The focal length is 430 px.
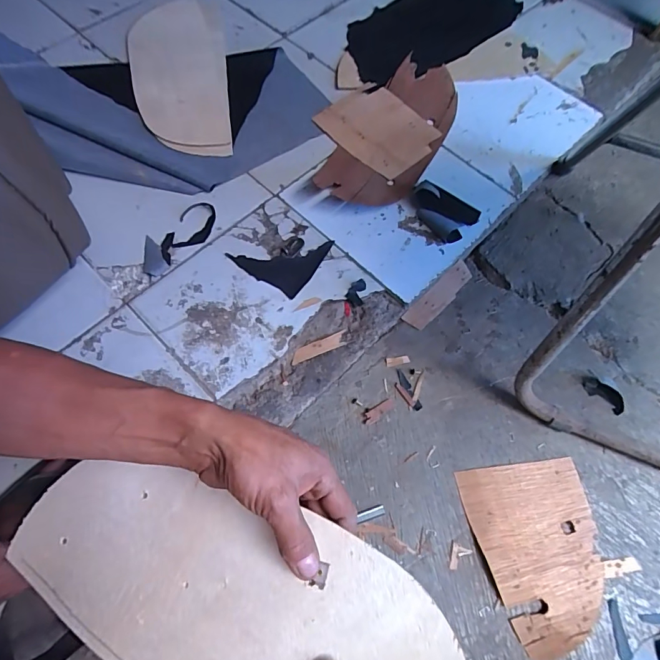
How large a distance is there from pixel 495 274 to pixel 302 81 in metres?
0.522

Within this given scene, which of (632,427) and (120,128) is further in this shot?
(120,128)

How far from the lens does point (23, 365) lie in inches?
11.81

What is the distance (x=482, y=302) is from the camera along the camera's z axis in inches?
26.07

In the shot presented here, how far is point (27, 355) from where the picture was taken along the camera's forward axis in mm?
309

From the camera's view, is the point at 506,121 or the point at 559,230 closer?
the point at 559,230

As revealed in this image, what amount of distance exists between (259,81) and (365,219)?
1.220 feet

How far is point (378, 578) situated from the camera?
0.291 meters

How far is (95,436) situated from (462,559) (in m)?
0.437

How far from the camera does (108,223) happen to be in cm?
68.1

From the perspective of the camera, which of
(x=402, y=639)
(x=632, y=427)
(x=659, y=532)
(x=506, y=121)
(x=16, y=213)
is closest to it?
(x=402, y=639)

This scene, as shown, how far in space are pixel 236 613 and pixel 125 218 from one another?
59.6 cm

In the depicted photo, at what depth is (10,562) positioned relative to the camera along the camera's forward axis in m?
0.409

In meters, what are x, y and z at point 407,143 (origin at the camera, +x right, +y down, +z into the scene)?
(0.139, -0.336, 0.767)

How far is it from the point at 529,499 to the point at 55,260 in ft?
2.151

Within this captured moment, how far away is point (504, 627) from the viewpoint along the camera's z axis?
486 mm

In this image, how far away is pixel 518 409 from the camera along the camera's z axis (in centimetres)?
59.2

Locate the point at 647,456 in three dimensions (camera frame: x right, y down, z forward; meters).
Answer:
(0.404, 0.161, 0.542)

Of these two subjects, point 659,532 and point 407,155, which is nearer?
point 659,532

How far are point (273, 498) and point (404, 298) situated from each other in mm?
435

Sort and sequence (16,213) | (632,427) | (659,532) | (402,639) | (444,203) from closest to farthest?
(402,639) < (16,213) < (659,532) < (632,427) < (444,203)

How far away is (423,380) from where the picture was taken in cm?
60.7

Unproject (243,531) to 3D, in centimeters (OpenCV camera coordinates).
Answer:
(-6.7, 15.7, 33.2)
